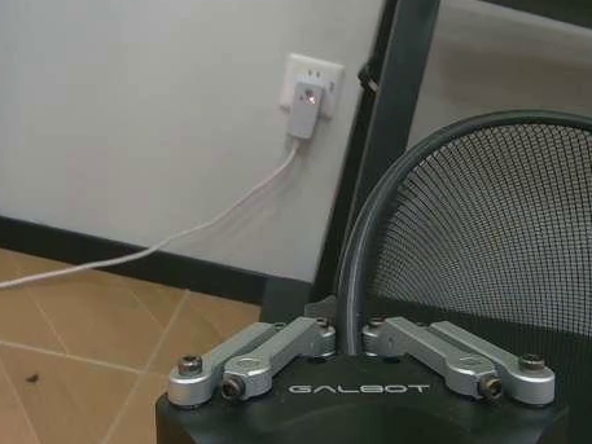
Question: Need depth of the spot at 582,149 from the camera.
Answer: 30.9 in.

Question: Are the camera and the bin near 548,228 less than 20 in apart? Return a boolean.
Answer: False

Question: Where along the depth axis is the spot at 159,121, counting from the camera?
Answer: 32.0 in.

